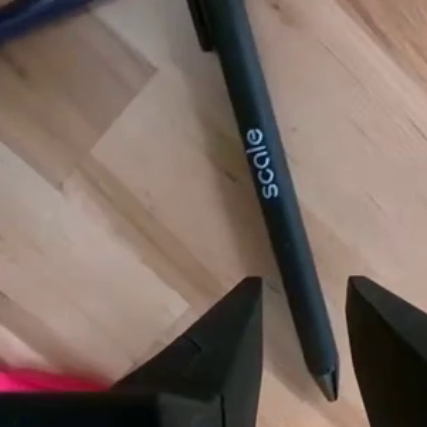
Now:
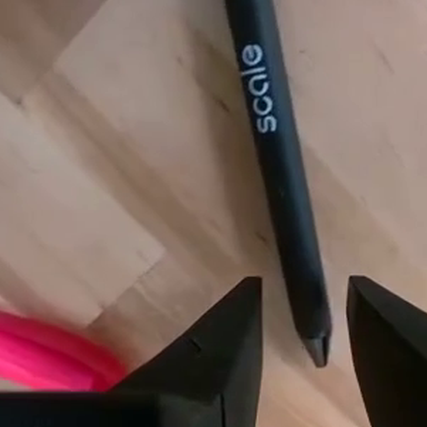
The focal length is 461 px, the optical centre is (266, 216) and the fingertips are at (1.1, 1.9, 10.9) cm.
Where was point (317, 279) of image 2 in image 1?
[323, 320]
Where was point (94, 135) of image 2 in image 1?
[125, 210]
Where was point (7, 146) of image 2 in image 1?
[50, 224]
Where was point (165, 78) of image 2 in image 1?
[183, 160]
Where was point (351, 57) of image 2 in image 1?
[335, 132]
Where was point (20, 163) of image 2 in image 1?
[61, 238]
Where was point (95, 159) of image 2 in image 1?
[126, 230]
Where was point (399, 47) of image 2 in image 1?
[373, 121]
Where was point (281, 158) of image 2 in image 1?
[284, 217]
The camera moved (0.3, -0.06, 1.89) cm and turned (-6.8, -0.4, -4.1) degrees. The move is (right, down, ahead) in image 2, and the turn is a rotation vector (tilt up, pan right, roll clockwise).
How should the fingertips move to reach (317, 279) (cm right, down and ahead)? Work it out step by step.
In image 1: (323, 320)
Lens distortion: small
Without the rotation = (323, 320) rotated by (6.8, 0.4, 4.1) degrees = (320, 268)
Parallax in y = 268 - 279 = -11 px
Pixels from centre = 268 - 216 = 52 px
Depth = (focal length · move down - pixels from centre · move ahead) / parallax = (461 · (-0.06) - 52 · 1.89) / (-11) = (-27.66 - 98.28) / (-11) = -125.94 / (-11) = 11.4 cm
Right of the camera = (x - centre x) · depth / focal length = (317 - 266) · 11.4 / 461 = 1.3 cm
Down from the camera = (y - centre y) · depth / focal length = (279 - 216) · 11.4 / 461 = 1.6 cm
From the fingertips = (right, down, depth) - fingertips = (1.3, 1.6, 11.4) - (1.1, 1.9, 10.9) = (0.2, -0.3, 0.5) cm
Between the fingers? maybe
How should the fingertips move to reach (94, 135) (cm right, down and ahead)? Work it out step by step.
In image 1: (125, 210)
Lens distortion: small
Without the rotation = (125, 210) rotated by (6.8, 0.4, 4.1) degrees = (130, 145)
Parallax in x = 130 - 94 = 36 px
Pixels from centre = 130 - 266 = -136 px
Depth = (focal length · move right - pixels from centre · move ahead) / parallax = (461 · 0.3 - (-136) · 1.89) / 36 = (138.3 - (-257.04)) / 36 = 395.34 / 36 = 11.0 cm
Right of the camera = (x - centre x) · depth / focal length = (94 - 266) · 11.0 / 461 = -4.1 cm
Down from the camera = (y - centre y) · depth / focal length = (135 - 216) · 11.0 / 461 = -1.9 cm
From the fingertips = (right, down, depth) - fingertips = (-4.1, -1.9, 11.0) - (1.1, 1.9, 10.9) = (-5.2, -3.8, 0.1) cm
Between the fingers? no
